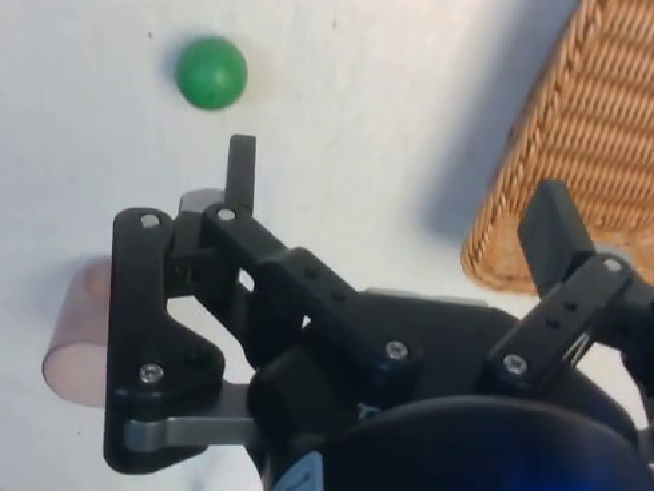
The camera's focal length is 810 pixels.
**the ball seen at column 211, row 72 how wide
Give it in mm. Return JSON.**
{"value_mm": 44}

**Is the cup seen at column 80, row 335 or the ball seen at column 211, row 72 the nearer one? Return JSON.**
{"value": "ball"}

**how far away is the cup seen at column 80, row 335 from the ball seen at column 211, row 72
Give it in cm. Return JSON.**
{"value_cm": 19.9}

